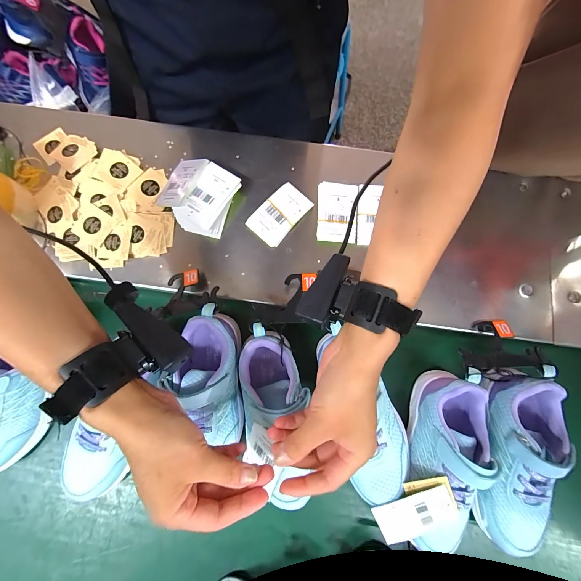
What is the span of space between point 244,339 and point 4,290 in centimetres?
23.5

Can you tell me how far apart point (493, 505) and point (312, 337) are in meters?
0.26

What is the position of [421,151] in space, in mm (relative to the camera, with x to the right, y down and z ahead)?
(98, -104, 210)

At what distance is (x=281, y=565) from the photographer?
32.2 centimetres

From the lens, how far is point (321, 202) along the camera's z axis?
37.5cm

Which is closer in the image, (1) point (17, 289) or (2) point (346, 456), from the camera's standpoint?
(1) point (17, 289)

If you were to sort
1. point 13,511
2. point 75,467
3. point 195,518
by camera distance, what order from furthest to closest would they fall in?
point 13,511
point 75,467
point 195,518

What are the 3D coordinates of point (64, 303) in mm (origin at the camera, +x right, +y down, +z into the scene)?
(-169, 10, 210)

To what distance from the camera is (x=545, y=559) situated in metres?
0.33

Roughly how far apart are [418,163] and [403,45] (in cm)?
159.2

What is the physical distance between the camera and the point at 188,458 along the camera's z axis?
20.1 cm

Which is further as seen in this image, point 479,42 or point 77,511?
point 77,511

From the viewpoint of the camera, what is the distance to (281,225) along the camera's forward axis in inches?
14.46

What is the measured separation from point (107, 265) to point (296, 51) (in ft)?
1.22

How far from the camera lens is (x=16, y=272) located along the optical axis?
0.625 ft

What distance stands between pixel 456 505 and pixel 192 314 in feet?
1.11

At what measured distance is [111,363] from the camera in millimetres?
202

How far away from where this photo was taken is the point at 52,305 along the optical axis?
0.658 feet

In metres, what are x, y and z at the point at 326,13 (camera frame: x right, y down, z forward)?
(0.044, -0.338, 0.343)

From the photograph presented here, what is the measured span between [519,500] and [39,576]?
540 mm

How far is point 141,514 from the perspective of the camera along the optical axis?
331 mm

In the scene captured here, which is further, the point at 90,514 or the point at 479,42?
the point at 90,514

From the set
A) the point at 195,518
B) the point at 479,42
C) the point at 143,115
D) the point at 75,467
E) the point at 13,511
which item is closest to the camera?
the point at 479,42
